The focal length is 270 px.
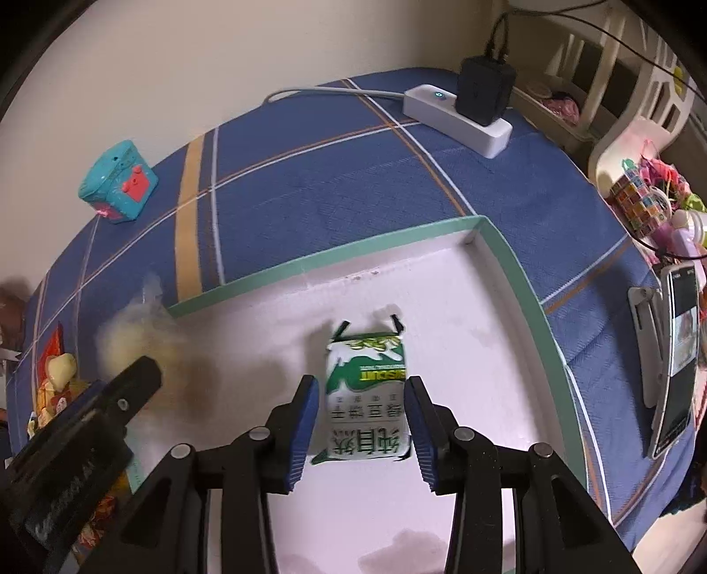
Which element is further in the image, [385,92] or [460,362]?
[385,92]

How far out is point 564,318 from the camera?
15.6 centimetres

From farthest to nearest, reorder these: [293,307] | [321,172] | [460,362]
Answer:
[321,172] > [293,307] > [460,362]

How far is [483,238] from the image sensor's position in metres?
0.161

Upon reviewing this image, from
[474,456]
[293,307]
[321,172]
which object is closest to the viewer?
[474,456]

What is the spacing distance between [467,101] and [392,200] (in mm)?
131

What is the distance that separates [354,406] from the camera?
125mm

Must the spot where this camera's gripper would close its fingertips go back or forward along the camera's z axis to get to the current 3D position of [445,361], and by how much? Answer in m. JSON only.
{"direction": "forward", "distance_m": 0.025}

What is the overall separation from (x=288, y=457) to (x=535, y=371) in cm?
14.7

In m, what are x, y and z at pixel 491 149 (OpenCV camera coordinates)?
(0.127, -0.154, 0.204)

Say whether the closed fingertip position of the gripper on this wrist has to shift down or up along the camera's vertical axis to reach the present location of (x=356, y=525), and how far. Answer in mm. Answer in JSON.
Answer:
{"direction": "down", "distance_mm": 90}

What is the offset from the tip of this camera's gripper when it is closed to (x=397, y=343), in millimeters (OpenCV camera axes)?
(18, -20, 5)

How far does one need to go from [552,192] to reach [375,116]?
200mm

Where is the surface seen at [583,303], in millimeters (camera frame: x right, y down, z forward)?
(174, -6, 157)

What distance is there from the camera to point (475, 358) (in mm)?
153

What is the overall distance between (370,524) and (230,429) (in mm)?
104

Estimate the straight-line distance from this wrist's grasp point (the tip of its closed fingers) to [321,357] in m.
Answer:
0.040

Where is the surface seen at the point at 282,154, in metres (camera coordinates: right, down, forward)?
(-0.075, -0.155, 0.230)

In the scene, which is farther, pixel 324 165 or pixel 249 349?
pixel 324 165

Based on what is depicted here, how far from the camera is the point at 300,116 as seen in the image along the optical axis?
0.839 feet

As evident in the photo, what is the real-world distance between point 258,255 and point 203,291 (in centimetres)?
5.2

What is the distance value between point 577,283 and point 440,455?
0.190 meters

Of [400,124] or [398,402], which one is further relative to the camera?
[400,124]

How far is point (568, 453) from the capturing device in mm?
111

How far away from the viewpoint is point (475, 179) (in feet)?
0.663

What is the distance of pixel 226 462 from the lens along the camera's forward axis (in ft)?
0.215

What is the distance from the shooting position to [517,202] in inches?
7.54
